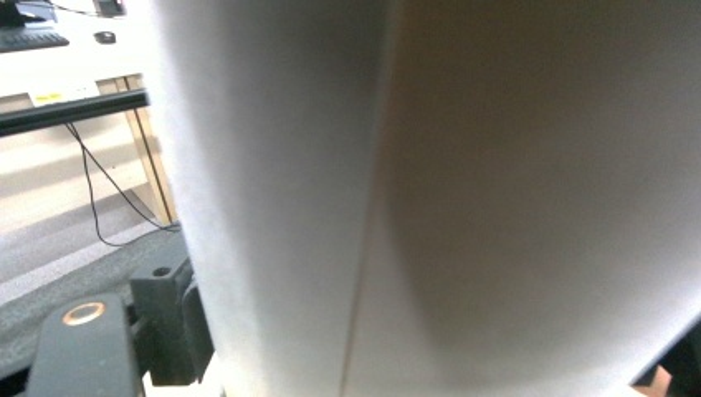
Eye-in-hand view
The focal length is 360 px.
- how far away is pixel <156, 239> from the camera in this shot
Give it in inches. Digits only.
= 59.4
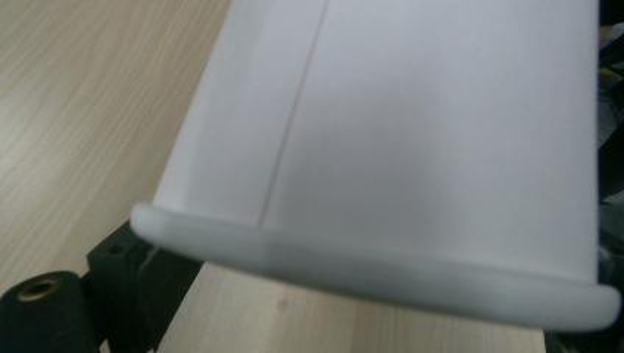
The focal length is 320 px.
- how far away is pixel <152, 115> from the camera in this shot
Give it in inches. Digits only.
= 9.8
